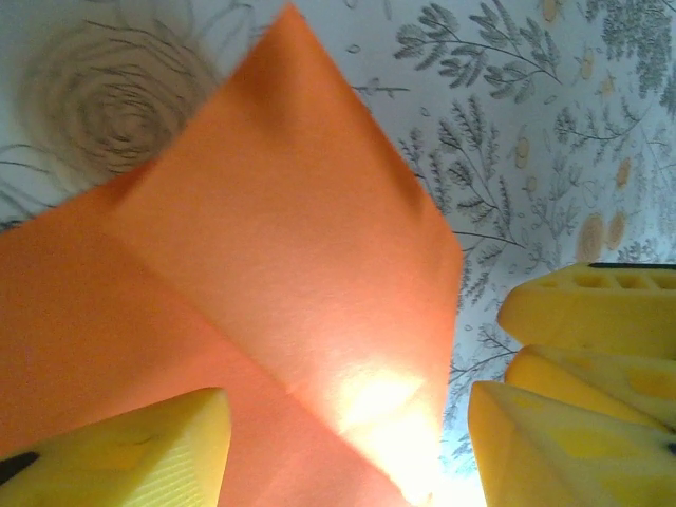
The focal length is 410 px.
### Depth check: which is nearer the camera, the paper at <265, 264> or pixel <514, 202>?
paper at <265, 264>

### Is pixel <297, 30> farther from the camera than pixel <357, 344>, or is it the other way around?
pixel <357, 344>

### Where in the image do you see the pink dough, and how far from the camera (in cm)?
No pink dough in view

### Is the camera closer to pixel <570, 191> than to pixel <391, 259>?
Nope

